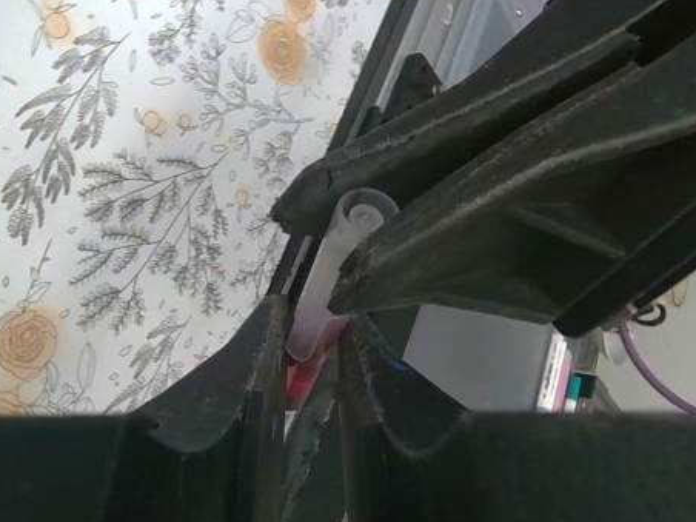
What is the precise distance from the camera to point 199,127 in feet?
1.040

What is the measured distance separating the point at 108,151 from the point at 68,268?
0.058m

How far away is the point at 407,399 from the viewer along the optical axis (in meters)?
0.085

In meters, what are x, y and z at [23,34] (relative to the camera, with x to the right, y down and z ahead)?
(-0.137, -0.096, 0.244)

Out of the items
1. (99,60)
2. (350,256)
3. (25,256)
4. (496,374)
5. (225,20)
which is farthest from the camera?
(496,374)

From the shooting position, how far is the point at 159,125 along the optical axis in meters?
0.298

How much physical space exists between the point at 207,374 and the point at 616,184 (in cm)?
9.7

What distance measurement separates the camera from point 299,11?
37.3 cm

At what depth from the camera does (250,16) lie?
0.341 meters

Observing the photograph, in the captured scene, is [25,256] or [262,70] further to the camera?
[262,70]

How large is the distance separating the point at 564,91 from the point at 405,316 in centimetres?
37.0

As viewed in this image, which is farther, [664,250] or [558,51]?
[664,250]

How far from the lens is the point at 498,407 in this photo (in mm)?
617

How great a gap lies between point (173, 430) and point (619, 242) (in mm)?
108

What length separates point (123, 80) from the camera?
28.1cm

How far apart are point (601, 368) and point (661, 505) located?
120.6 centimetres

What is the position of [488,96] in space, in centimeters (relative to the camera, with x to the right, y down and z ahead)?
(2.6, -3.0, 11.0)

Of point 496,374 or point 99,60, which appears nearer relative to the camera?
point 99,60

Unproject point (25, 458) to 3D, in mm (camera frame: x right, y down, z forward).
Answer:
(-17, 11, 32)

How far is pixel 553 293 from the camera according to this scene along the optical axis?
150 mm

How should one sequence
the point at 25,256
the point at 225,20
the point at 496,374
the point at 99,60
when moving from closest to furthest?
the point at 25,256 → the point at 99,60 → the point at 225,20 → the point at 496,374

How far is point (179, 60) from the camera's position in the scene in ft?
1.002

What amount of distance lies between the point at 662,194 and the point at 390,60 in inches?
13.66
